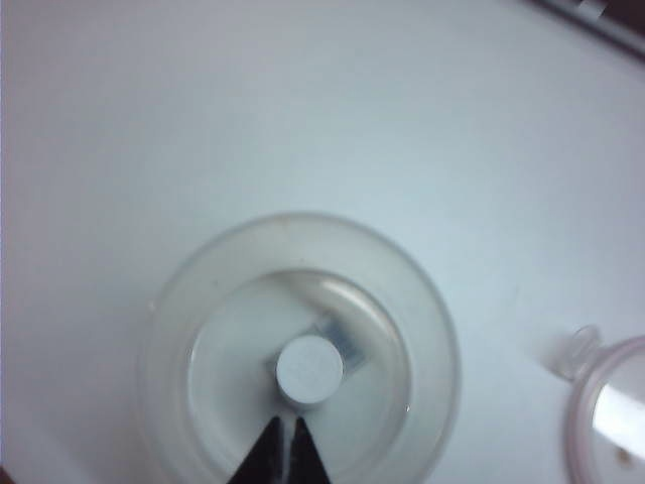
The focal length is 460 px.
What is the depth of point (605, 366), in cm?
29.5
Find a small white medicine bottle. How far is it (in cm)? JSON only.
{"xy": [309, 370], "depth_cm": 22.0}
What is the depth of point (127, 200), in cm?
33.1
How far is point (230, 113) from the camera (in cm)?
36.9
